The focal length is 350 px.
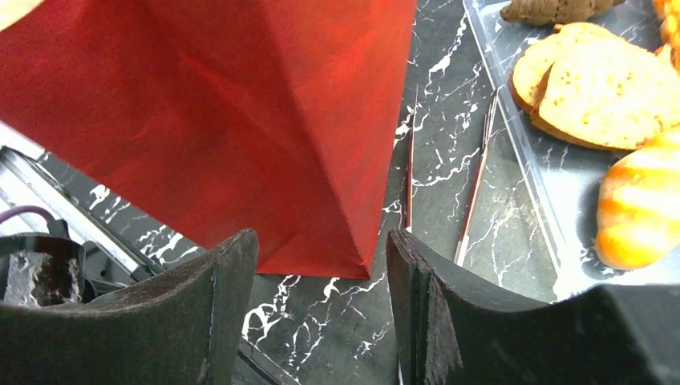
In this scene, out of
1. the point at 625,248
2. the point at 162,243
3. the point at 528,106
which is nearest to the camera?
the point at 625,248

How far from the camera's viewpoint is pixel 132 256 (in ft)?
1.18

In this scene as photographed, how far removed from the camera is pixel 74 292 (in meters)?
0.23

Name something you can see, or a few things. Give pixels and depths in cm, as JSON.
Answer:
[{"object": "tan slices", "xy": [597, 88], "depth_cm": 28.2}]

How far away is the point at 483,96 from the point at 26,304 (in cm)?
40.5

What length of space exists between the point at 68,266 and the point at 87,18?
0.20 meters

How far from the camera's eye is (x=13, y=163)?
17.84 inches

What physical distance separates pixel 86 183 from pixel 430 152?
1.309 feet

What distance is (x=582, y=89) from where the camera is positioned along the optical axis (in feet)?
0.93

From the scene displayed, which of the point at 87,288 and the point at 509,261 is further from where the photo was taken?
the point at 509,261

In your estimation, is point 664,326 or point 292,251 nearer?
point 664,326

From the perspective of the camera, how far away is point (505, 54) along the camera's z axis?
37.2 cm

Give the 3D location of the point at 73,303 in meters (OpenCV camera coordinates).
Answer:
(-0.177, 0.071, 0.228)

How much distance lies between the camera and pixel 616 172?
0.876 feet

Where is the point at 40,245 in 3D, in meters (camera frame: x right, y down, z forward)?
(-0.198, 0.032, 0.227)

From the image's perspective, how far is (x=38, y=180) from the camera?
16.98 inches

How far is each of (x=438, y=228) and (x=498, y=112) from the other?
0.450 feet

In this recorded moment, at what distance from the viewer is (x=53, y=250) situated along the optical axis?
231mm
